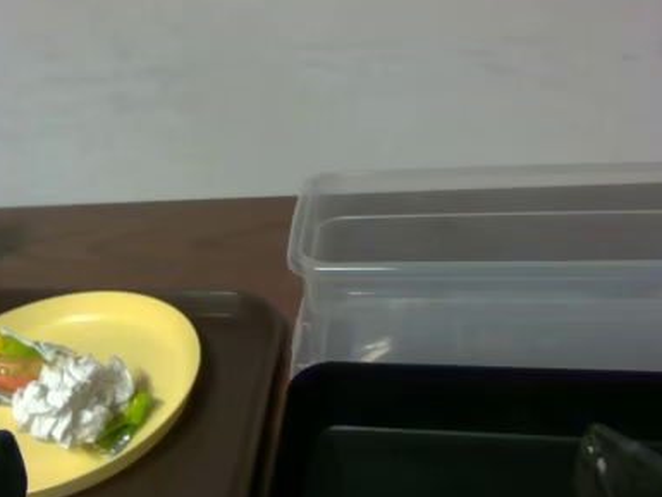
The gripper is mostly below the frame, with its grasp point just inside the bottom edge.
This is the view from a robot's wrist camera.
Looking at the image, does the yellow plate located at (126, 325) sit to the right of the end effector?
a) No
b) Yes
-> a)
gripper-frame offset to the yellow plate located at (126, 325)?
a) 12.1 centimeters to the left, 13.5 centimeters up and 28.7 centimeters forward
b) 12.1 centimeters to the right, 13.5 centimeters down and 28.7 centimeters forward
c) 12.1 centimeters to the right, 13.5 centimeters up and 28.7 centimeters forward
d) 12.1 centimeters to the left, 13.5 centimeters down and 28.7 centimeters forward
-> d)
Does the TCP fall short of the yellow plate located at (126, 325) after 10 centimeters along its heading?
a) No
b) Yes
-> b)
